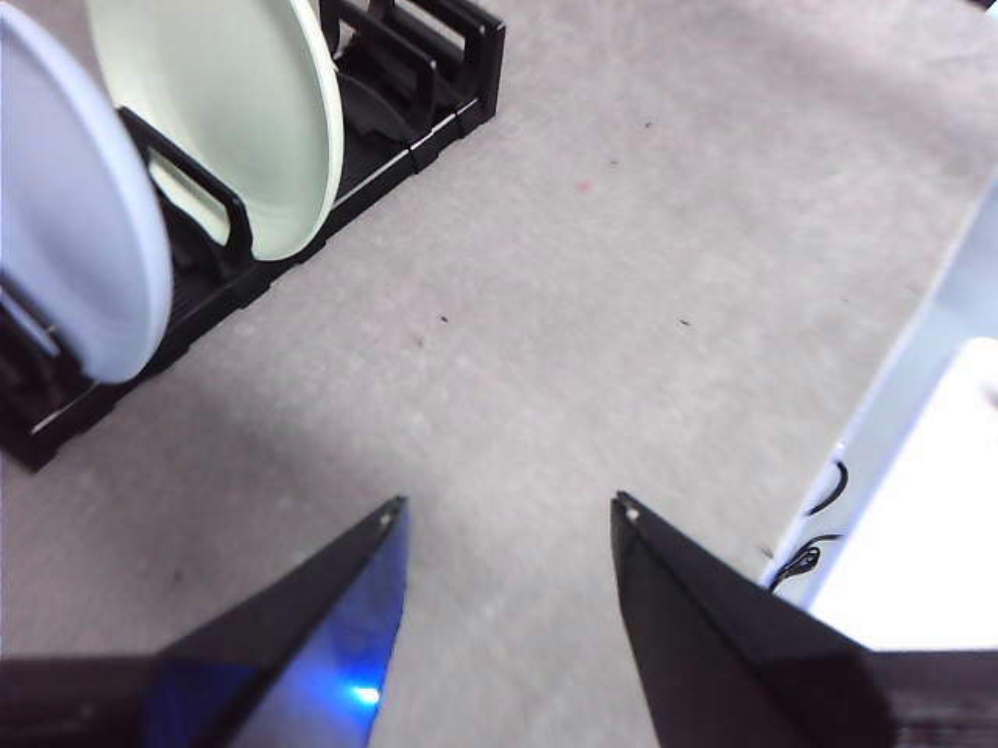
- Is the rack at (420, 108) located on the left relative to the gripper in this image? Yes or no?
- Yes
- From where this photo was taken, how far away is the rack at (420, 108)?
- 49.7cm
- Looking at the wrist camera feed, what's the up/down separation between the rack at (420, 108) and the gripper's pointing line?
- Up 7.2cm
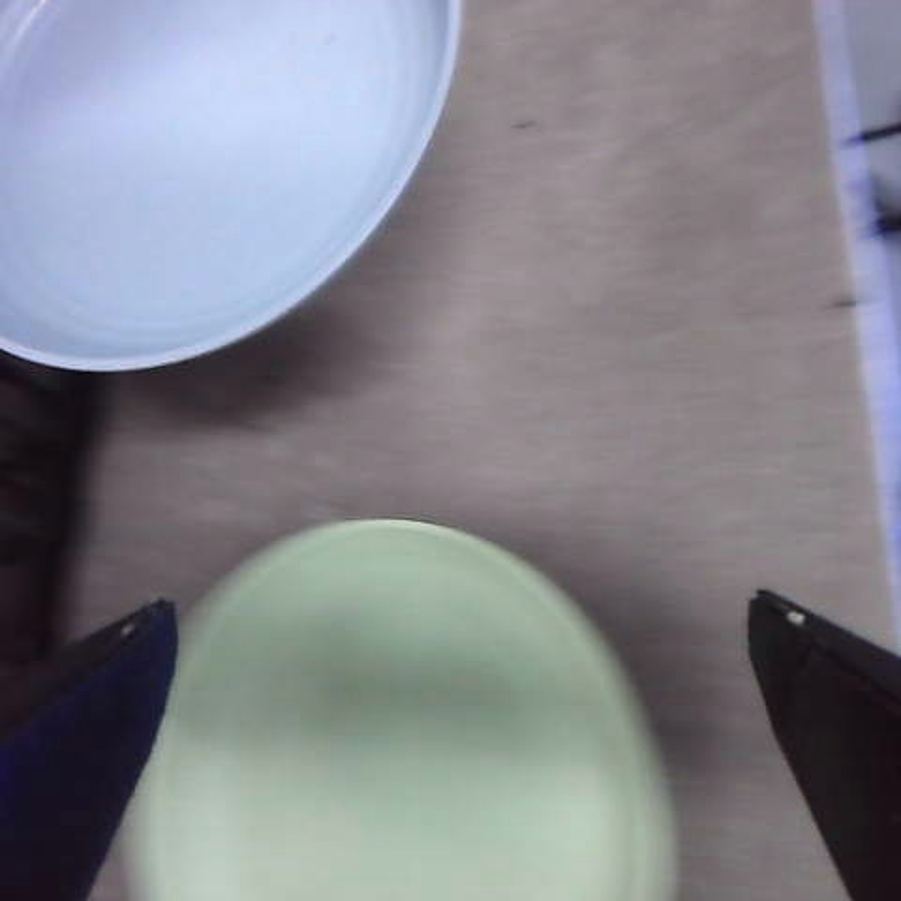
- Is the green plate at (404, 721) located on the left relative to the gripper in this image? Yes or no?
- Yes
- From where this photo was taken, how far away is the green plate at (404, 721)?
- 31.9cm
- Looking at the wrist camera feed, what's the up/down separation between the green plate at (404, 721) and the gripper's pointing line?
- Down 13.5cm
